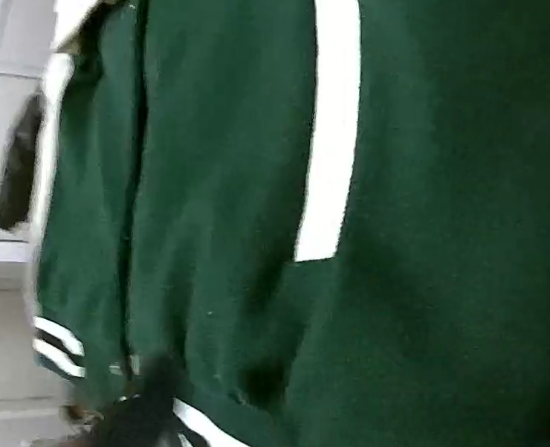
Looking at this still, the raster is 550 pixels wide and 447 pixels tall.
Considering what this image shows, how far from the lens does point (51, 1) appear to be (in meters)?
1.666

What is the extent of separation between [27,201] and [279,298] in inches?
39.03

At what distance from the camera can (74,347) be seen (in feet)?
1.117

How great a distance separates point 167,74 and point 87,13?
0.680ft

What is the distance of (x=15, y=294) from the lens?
257.8 cm

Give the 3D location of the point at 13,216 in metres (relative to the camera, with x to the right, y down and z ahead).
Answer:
(-0.613, -0.018, 0.932)

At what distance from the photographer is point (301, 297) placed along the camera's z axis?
0.514 ft

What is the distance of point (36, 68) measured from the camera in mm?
1640

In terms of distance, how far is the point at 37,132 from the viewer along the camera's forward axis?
0.945 m

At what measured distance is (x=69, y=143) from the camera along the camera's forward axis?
16.79 inches

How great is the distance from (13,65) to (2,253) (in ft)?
2.485

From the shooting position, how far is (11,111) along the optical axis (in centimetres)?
159.1

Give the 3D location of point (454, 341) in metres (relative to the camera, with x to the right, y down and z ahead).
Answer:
(0.041, 0.028, 0.098)

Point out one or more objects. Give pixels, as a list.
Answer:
- jacket [407,173]
